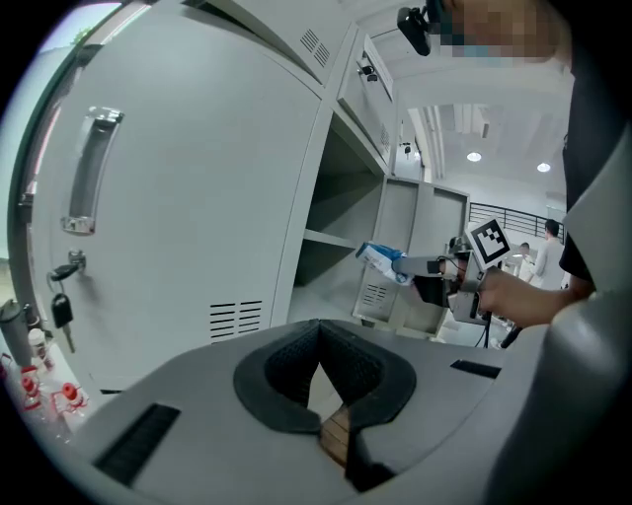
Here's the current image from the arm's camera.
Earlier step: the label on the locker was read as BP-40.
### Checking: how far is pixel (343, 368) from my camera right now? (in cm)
7.9cm

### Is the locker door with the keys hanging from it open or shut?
The door with the hanging keys is shut.

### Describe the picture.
A person uses a hand-held gripper with a square black-and-white marker to hold a blue and white item by an open grey metal locker.

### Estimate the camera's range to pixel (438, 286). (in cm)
21.7cm

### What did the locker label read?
It read BP-40.

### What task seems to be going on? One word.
Storing

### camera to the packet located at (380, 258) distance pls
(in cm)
25.4cm

